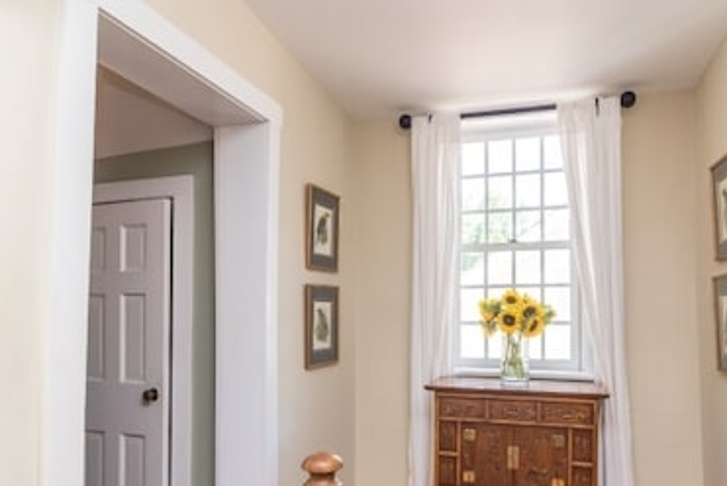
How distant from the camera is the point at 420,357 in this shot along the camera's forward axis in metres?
2.93

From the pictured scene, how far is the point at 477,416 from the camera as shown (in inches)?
96.2

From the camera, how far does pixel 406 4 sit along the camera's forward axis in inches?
86.7

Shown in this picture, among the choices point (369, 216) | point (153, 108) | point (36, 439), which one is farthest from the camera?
point (369, 216)

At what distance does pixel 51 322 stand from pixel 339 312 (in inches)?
70.6

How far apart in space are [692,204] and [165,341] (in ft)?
9.20

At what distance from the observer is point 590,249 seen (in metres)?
2.71

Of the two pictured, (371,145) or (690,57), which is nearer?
(690,57)

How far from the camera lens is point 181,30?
1.88m

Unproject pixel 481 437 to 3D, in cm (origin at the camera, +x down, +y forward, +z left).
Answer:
(98, 242, -59)

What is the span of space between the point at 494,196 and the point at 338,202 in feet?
3.15

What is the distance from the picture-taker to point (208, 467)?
238cm

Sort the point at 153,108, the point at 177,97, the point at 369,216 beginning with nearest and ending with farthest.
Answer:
the point at 177,97 → the point at 153,108 → the point at 369,216

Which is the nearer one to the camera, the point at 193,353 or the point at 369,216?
the point at 193,353

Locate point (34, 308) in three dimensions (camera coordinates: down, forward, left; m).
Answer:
(0.17, 1.32, 0.80)

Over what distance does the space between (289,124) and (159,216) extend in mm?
773

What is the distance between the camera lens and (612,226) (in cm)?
267

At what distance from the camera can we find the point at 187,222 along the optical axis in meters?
2.58

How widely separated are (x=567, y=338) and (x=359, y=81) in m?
1.85

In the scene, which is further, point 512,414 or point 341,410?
point 341,410

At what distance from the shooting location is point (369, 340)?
3203 millimetres

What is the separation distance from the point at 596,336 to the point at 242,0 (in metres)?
2.28

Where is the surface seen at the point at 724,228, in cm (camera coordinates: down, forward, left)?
(-6, 214, -158)
